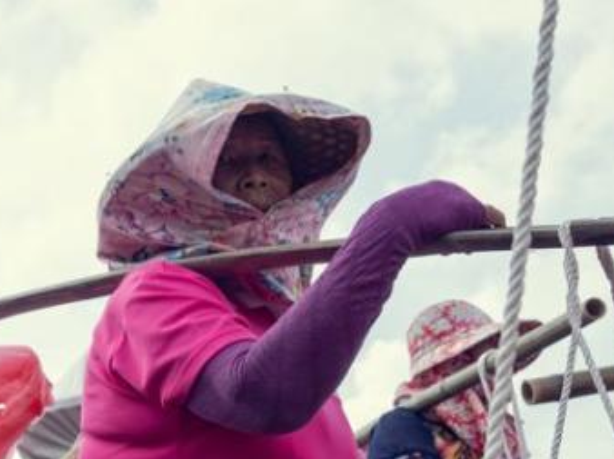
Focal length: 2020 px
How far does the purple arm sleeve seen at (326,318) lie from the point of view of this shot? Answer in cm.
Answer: 236.7 centimetres.
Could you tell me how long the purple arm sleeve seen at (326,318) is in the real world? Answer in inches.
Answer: It's about 15.5 inches long.
